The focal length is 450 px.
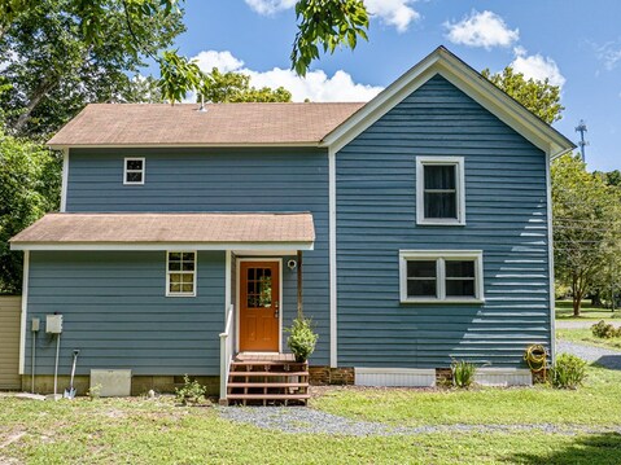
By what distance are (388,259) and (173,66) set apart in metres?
6.87

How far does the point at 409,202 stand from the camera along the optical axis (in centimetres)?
1090

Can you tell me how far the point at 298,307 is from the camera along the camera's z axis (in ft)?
32.4

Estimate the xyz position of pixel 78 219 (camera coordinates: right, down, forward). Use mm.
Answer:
(-5511, -307, 10369)

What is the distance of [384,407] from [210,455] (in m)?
3.83

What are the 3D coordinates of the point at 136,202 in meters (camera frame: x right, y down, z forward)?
(-4.32, -0.74, 10.94)

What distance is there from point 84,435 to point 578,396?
365 inches

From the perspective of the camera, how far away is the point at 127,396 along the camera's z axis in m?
9.10

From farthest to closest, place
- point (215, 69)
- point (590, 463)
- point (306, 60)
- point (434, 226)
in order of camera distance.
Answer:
point (215, 69)
point (434, 226)
point (590, 463)
point (306, 60)

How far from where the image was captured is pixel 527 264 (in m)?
10.9

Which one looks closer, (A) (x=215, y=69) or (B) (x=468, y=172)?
(B) (x=468, y=172)

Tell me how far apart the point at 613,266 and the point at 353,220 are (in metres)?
27.8

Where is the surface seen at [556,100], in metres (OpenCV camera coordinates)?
(13.38, -7.21, 25.47)

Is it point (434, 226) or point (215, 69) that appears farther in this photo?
point (215, 69)

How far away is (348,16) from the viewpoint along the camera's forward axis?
14.6 feet

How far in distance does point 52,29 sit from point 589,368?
23212 mm

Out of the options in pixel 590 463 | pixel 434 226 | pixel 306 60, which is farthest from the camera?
pixel 434 226

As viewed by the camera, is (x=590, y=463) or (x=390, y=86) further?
(x=390, y=86)

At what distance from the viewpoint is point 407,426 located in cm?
736

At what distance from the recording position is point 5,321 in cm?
942

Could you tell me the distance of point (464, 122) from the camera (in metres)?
11.1

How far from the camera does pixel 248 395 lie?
8.77 m

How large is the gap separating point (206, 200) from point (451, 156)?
6015mm
